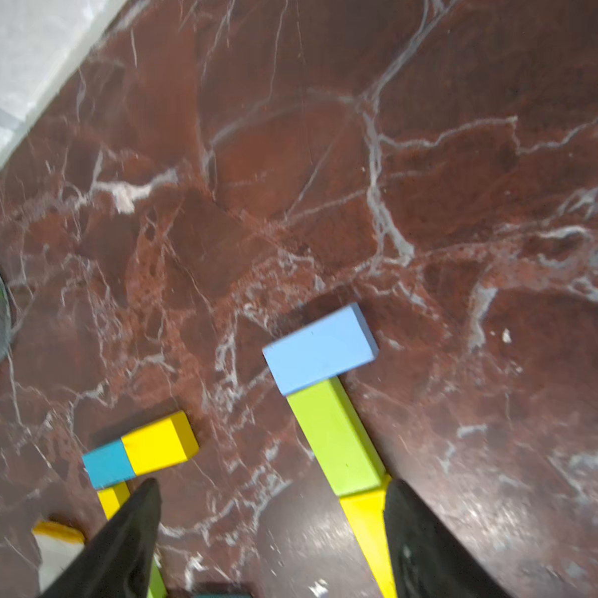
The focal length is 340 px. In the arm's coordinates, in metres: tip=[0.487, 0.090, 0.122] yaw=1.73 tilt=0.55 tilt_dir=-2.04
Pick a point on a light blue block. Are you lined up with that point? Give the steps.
Light blue block: pixel (333, 345)
Where the gripper would land: (359, 368)
Offset right in the picture ≈ -0.012 m
Offset up in the picture ≈ 0.015 m
Picture right, in the arm's axes = (cos(yaw), sin(yaw)) = (cos(1.73), sin(1.73)) = (-0.159, 0.987)
Picture up, in the arm's axes = (-sin(yaw), cos(yaw)) = (-0.987, -0.159)
Move = offset right · picture right + offset up · picture up = -0.012 · (-0.159, 0.987) + 0.015 · (-0.987, -0.159) = (-0.013, -0.014) m
New position = tip + move = (0.487, 0.090) + (-0.013, -0.014) = (0.474, 0.076) m
Distance to move = √((-0.013)² + (-0.014)²) = 0.019 m
Lined up (within 0.02 m)? 0.019 < 0.02, so yes
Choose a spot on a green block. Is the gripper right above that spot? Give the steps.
Green block: pixel (326, 416)
Where the gripper would land: (359, 368)
Offset right in the picture ≈ -0.014 m
Offset up in the picture ≈ -0.024 m
Picture right, in the arm's axes = (cos(yaw), sin(yaw)) = (cos(1.73), sin(1.73)) = (-0.159, 0.987)
Picture up, in the arm's axes = (-sin(yaw), cos(yaw)) = (-0.987, -0.159)
Move = offset right · picture right + offset up · picture up = -0.014 · (-0.159, 0.987) + (-0.024) · (-0.987, -0.159) = (0.026, -0.010) m
New position = tip + move = (0.487, 0.090) + (0.026, -0.010) = (0.513, 0.080) m
Distance to move = √(0.026² + (-0.010)²) = 0.028 m
Lined up (within 0.02 m)? 0.028 ≥ 0.02, so no
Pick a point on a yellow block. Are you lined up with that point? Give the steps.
Yellow block: pixel (160, 445)
Where the gripper would land: (359, 368)
Offset right in the picture ≈ -0.141 m
Offset up in the picture ≈ -0.074 m
Picture right, in the arm's axes = (cos(yaw), sin(yaw)) = (cos(1.73), sin(1.73)) = (-0.159, 0.987)
Picture up, in the arm's axes = (-sin(yaw), cos(yaw)) = (-0.987, -0.159)
Move = offset right · picture right + offset up · picture up = -0.141 · (-0.159, 0.987) + (-0.074) · (-0.987, -0.159) = (0.095, -0.127) m
New position = tip + move = (0.487, 0.090) + (0.095, -0.127) = (0.582, -0.037) m
Distance to move = √(0.095² + (-0.127)²) = 0.159 m
Lined up (within 0.02 m)? 0.159 ≥ 0.02, so no
